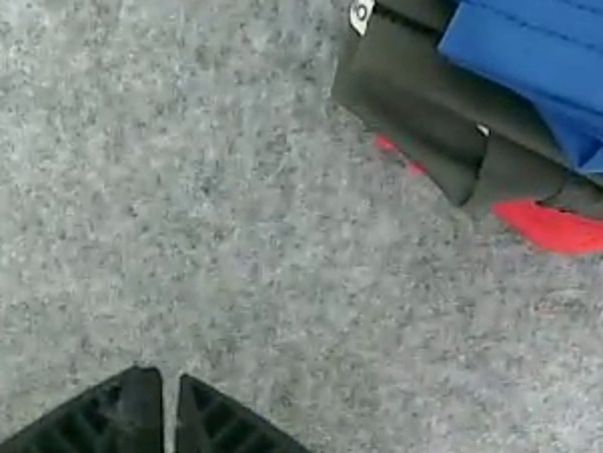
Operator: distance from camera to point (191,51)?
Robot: I'd estimate 0.216 metres.
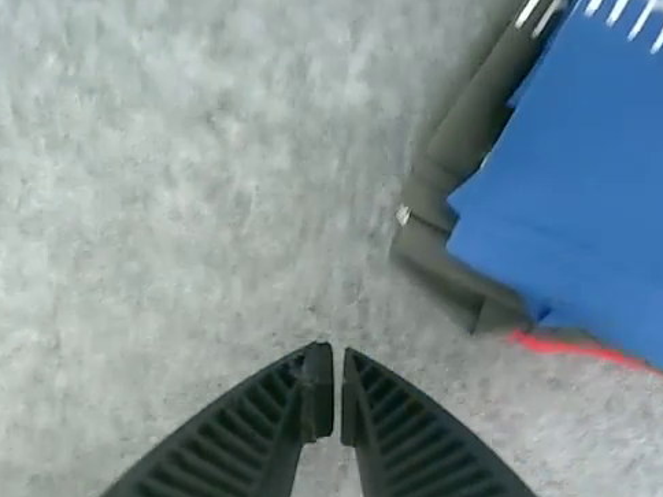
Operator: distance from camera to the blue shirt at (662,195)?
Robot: I'd estimate 0.171 metres.
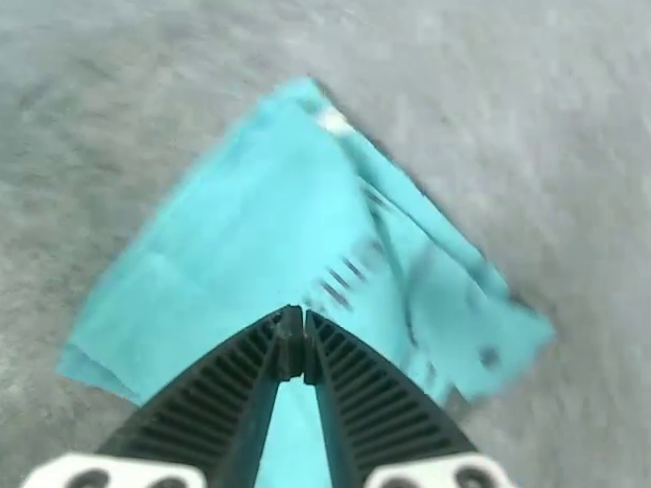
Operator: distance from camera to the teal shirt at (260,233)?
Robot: I'd estimate 0.214 metres.
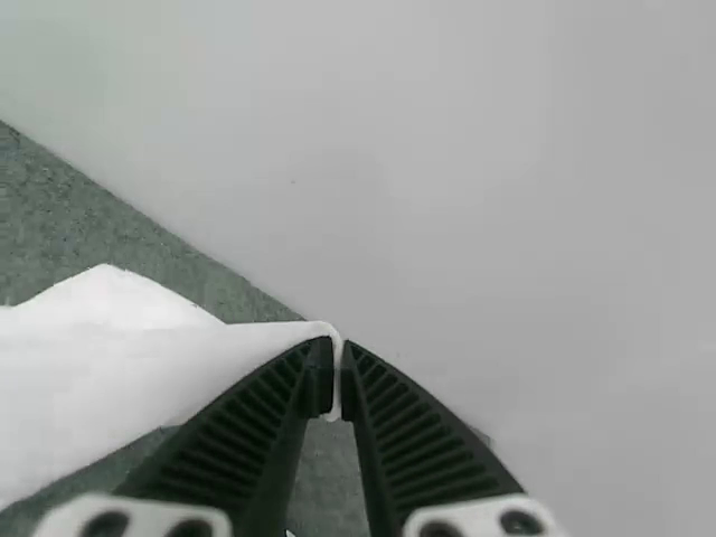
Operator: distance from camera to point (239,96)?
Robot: I'd estimate 0.389 metres.
